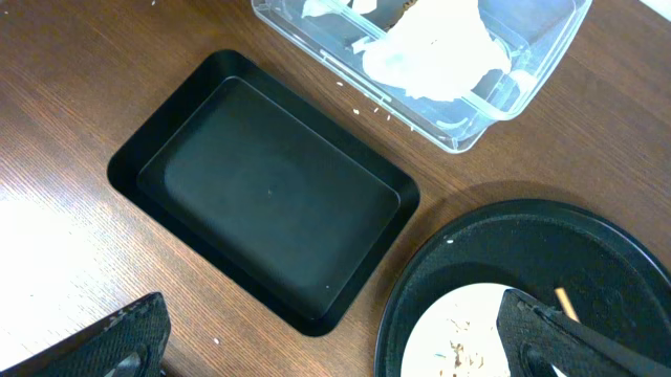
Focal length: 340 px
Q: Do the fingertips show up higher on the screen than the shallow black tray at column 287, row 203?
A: no
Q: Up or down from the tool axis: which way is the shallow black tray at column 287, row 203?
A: down
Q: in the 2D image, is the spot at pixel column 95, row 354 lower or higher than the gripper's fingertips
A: lower
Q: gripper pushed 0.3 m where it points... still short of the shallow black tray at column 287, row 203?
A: no
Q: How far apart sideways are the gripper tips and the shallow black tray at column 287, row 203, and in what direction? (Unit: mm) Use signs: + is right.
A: -53
